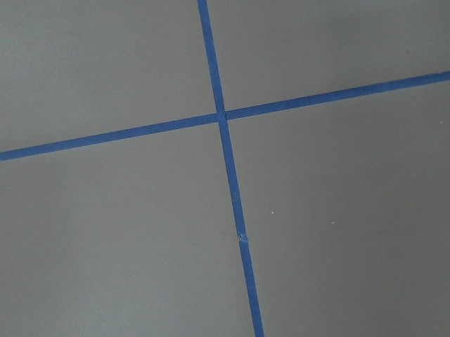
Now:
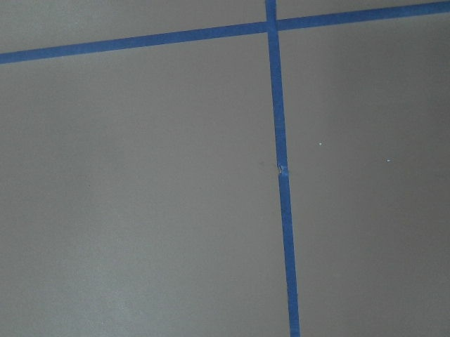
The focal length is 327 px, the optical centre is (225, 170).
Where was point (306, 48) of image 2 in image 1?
[252, 132]
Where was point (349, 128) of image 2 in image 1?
[296, 197]
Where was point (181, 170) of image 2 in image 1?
[153, 244]
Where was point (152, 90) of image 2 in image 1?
[123, 177]
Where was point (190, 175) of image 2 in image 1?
[162, 248]
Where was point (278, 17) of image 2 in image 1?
[225, 109]
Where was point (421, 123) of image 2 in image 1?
[357, 188]
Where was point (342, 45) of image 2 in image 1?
[282, 128]
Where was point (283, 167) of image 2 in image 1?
[242, 235]
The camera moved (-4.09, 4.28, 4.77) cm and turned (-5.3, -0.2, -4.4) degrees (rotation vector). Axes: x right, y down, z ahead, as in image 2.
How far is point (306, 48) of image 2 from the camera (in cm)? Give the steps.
Same point in image 1: (252, 132)
Lens distortion: small
With the camera's turn undone = (252, 132) rotated by (5.3, 0.2, 4.4) degrees = (258, 103)
Shift in y = 103 - 48 = 55 px
Pixels from centre = 103 - 170 = -67 px
Depth = (focal length * move down - pixels from centre * move ahead) / shift = (327 * 4.28 - (-67) * 4.77) / 55 = (1399.56 - (-319.59)) / 55 = 1719.15 / 55 = 31.3 cm
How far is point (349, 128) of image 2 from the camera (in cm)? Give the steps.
Same point in image 1: (296, 197)
Lens distortion: small
With the camera's turn undone = (296, 197) rotated by (5.3, 0.2, 4.4) degrees = (296, 172)
Shift in x = 296 - 349 = -53 px
Pixels from centre = 296 - 225 = 71 px
Depth = (focal length * move right - pixels from centre * move ahead) / shift = (327 * (-4.09) - 71 * 4.77) / (-53) = (-1337.43 - 338.67) / (-53) = -1676.1 / (-53) = 31.6 cm
